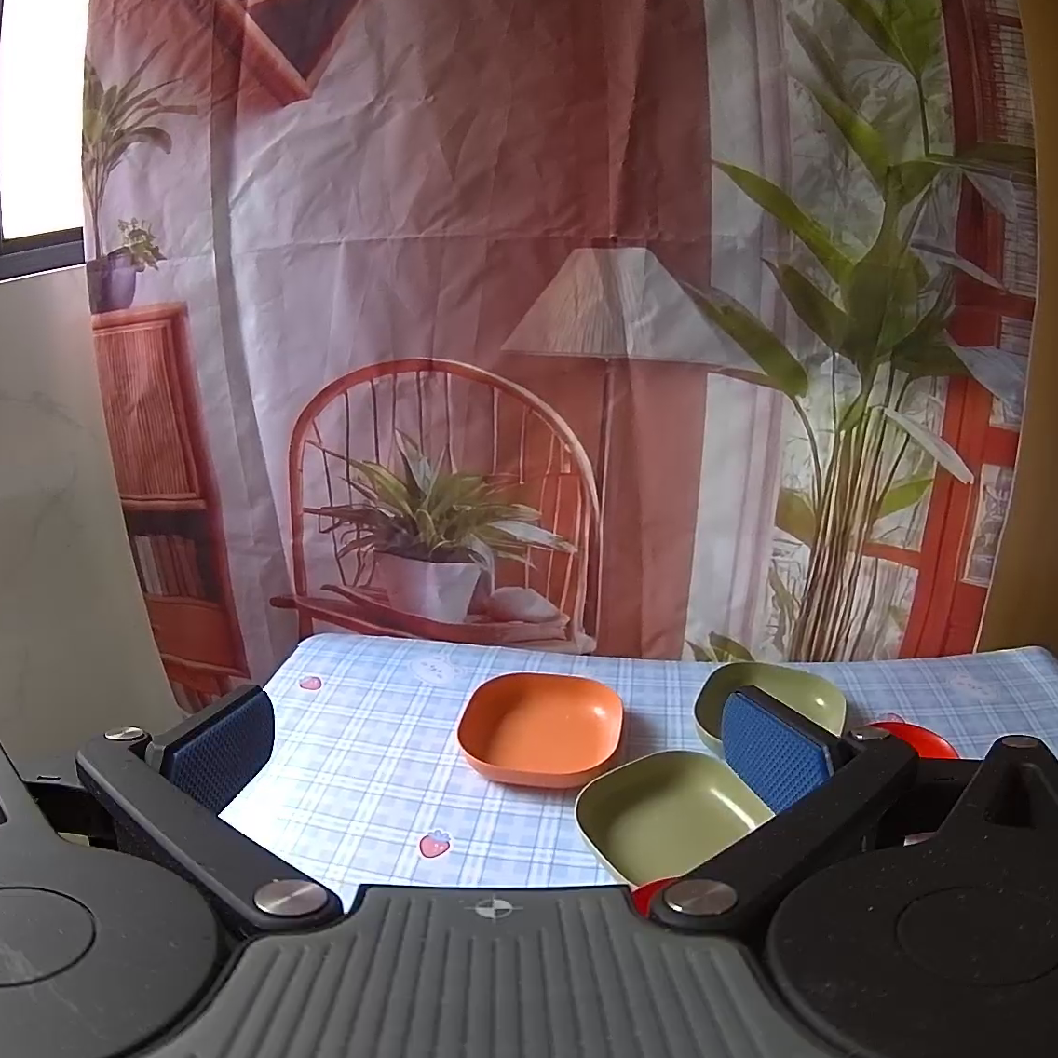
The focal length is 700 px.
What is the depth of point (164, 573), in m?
1.042
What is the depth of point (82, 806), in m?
0.086
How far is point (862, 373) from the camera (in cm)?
68.5
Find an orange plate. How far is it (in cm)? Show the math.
Position in the image: (542, 727)
Edge pixels: (457, 722), (620, 738)
Span in pixels = √((620 - 457)² + (738 - 722)²) = 164 px
Actual span ≈ 15.4 cm
Depth = focal length · actual span / span in pixels = 700 · 15.4 / 164 = 65.7 cm
